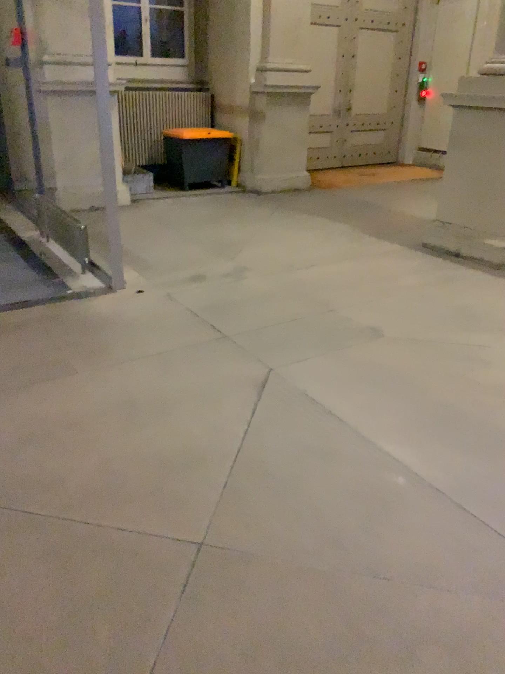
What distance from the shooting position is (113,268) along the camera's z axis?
3951 millimetres

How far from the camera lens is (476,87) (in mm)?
4633

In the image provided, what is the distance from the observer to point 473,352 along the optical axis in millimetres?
3201

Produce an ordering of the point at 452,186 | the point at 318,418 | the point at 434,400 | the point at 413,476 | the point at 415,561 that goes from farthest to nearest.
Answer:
1. the point at 452,186
2. the point at 434,400
3. the point at 318,418
4. the point at 413,476
5. the point at 415,561

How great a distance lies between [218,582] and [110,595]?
1.05 feet

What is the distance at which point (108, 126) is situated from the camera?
3596mm

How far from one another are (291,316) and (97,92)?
1.85 metres

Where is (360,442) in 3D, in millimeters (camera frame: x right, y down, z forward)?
(462, 478, 2379)

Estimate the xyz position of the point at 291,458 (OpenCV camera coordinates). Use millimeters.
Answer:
(164, 520, 2271)

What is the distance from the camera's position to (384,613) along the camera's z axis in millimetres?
1621

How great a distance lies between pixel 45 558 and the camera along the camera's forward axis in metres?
1.77

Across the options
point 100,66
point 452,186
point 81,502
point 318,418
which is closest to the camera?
point 81,502

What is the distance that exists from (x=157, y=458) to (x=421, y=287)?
105 inches

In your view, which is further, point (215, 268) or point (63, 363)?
point (215, 268)

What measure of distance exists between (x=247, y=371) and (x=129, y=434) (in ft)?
2.52

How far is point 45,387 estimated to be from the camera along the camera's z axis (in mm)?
2723

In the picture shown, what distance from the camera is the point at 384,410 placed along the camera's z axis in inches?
103

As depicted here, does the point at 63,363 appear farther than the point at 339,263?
No

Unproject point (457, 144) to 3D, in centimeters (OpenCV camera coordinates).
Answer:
(178, -159, 483)

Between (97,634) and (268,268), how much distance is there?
129 inches

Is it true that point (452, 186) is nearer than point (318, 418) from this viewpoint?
No

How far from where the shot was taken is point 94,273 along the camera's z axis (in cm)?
427

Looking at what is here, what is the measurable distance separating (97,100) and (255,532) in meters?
2.83
